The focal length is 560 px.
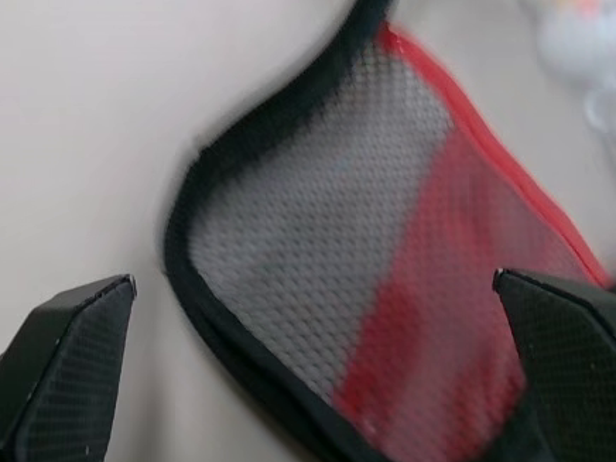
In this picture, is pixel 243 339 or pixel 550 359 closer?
pixel 550 359

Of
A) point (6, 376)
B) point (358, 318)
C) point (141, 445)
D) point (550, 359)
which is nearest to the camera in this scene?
point (6, 376)

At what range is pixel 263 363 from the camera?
0.477ft

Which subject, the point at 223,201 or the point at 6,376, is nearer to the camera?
the point at 6,376

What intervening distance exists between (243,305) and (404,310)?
0.057 m

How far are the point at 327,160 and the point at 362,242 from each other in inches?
1.15

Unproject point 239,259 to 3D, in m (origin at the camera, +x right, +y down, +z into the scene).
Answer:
(-0.019, 0.008, 0.156)

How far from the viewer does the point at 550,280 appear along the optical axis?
0.094m

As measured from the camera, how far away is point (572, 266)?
236 millimetres

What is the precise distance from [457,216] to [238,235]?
9.0 centimetres

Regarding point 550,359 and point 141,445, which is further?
point 141,445

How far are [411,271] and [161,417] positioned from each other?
0.312ft

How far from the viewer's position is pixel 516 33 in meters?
0.286

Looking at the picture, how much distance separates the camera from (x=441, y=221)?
0.204m

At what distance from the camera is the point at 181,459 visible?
0.132m

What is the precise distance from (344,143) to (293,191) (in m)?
0.030

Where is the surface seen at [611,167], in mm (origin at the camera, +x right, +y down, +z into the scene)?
(152, -32, 296)

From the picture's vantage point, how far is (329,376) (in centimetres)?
15.8

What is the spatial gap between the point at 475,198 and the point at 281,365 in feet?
0.359

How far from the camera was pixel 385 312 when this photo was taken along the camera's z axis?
0.583ft

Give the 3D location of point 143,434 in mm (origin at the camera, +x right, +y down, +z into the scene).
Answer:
(-39, 48, 129)

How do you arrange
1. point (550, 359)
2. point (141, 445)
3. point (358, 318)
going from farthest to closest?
point (358, 318) > point (141, 445) > point (550, 359)

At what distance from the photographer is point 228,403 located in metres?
0.143
